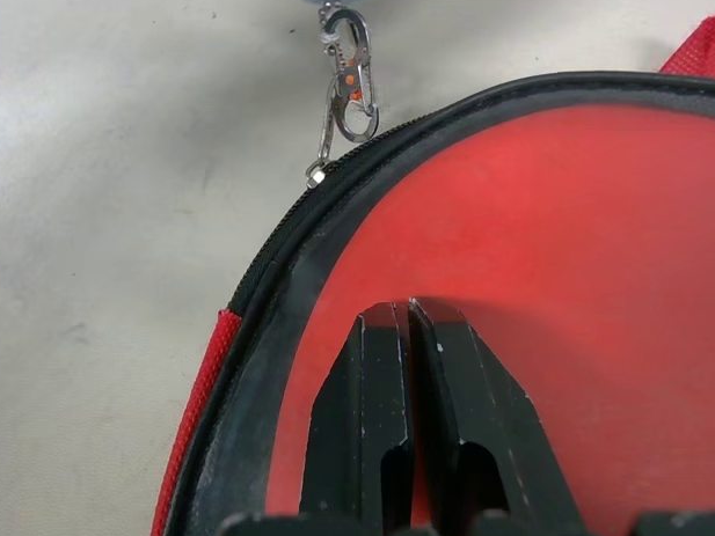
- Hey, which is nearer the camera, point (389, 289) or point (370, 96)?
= point (389, 289)
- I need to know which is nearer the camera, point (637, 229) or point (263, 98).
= point (637, 229)
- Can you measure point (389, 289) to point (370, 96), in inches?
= 2.4
